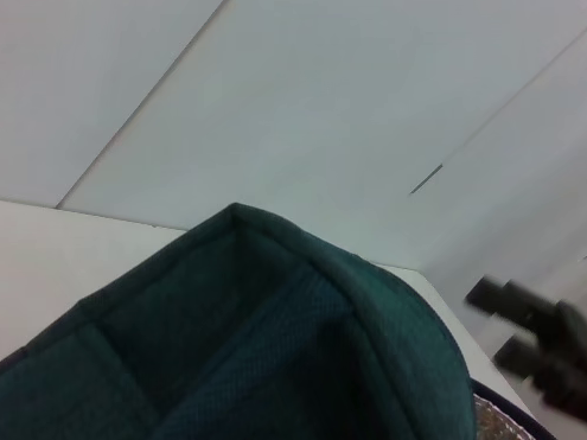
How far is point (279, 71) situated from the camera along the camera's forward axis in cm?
48.1

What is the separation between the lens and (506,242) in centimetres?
104.2

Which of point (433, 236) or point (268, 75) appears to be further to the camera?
point (433, 236)

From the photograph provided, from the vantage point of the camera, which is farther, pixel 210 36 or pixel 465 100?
pixel 465 100

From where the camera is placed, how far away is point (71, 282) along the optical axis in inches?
17.27

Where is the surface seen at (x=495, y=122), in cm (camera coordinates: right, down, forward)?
(19.6, -9.5, 71.5)

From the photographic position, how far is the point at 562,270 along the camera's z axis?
4.395 feet

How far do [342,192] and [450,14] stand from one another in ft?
0.66

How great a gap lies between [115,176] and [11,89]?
114 mm

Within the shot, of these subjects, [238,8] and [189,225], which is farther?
[189,225]

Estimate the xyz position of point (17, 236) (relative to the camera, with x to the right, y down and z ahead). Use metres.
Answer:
(-0.166, 0.010, 0.432)

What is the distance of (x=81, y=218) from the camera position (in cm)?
49.3

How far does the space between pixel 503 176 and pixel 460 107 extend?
0.702 feet

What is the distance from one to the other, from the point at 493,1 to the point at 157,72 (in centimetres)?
26.8

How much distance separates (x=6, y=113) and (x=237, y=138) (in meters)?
0.17

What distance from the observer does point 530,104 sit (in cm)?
72.0

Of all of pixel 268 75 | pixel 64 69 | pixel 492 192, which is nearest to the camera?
pixel 64 69

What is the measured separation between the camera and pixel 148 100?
43.9cm

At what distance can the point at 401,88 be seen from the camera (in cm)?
57.6

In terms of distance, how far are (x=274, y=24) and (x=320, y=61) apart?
62 millimetres

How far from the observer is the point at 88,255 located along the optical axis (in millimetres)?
470

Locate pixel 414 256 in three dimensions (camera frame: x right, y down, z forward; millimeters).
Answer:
(150, 46, 908)

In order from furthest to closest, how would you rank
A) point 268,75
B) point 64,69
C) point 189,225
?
point 189,225, point 268,75, point 64,69
